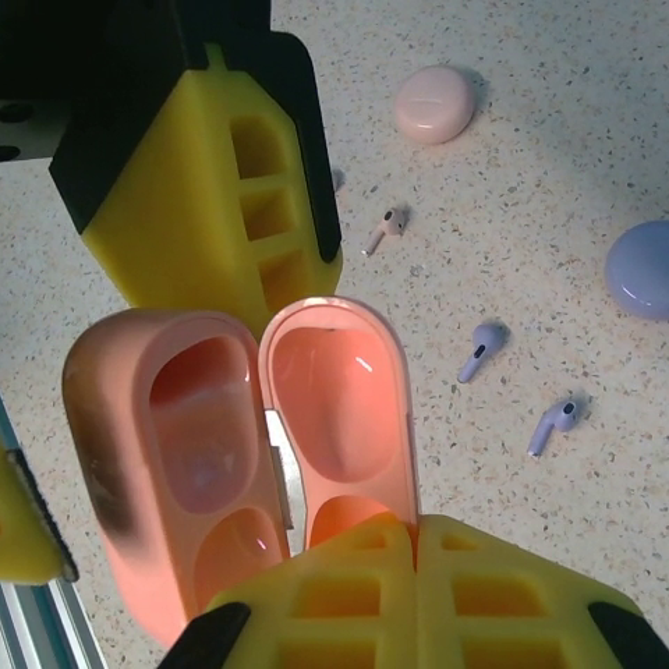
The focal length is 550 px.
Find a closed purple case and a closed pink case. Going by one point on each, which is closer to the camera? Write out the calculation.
Closed purple case: pixel (661, 268), depth ≈ 25.4 cm
Closed pink case: pixel (435, 105), depth ≈ 31.8 cm
Compare the depths: 25.4 < 31.8
Answer: closed purple case
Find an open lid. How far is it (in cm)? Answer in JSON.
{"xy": [337, 404], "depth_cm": 8.5}
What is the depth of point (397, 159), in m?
0.34
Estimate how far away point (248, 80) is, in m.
0.09
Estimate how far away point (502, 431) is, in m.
0.28
